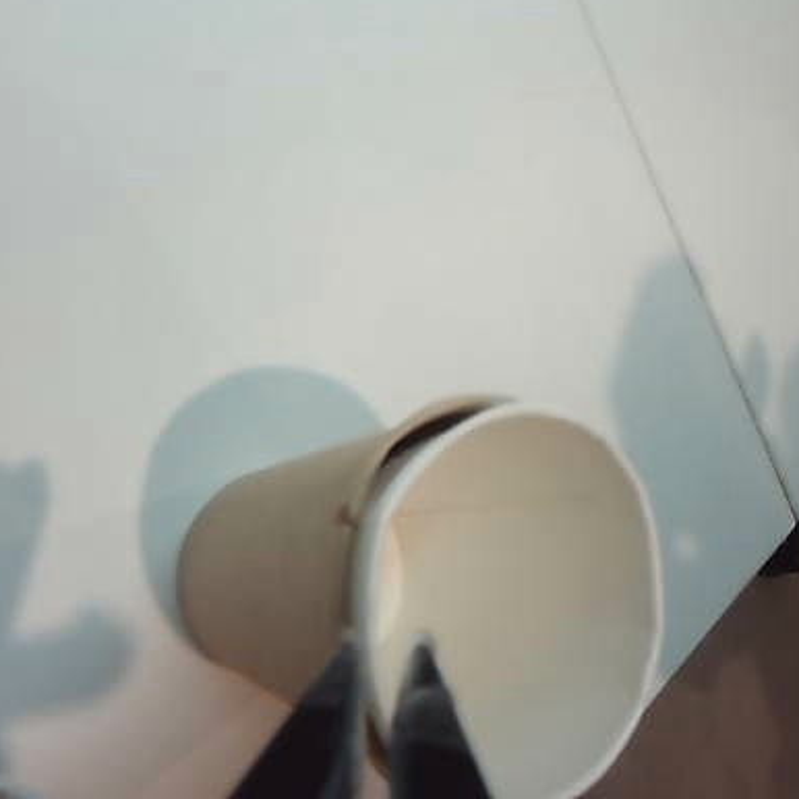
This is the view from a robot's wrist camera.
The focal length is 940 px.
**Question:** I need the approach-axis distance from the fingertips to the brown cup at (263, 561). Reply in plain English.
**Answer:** The axial distance from the jaws to the brown cup at (263, 561) is 8.2 cm.

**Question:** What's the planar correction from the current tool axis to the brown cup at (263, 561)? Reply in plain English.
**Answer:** To center the brown cup at (263, 561) on the tool axis, the gripper moves 3.6 cm left and 6.4 cm down.

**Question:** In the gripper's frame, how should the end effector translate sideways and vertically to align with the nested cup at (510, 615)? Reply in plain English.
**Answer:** In the end effector's frame, pointing the fingers straight at the nested cup at (510, 615) calls for a shift of 1.6 cm right and 8.7 cm down.

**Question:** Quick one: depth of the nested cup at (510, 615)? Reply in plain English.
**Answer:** The camera depth at the nested cup at (510, 615) is 21.5 cm.

